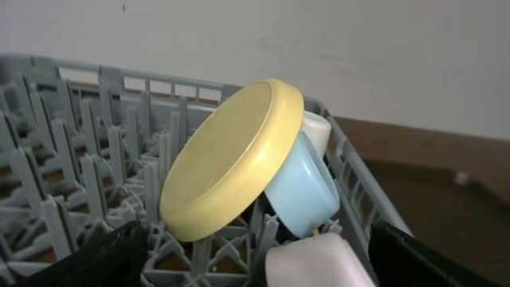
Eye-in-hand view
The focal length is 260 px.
Camera distance of the white cup seen at (315, 126)? (Unit: inches) 13.3
Would the gripper have to move left or right to meet the white cup seen at (315, 126)? right
so is the yellow plate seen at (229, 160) left of the tool tip or what
Write 1 for yes and 0 for no. 1
What is the projected distance from the fingertips to the yellow plate along the approach direction? (Unit: inches) 3.9
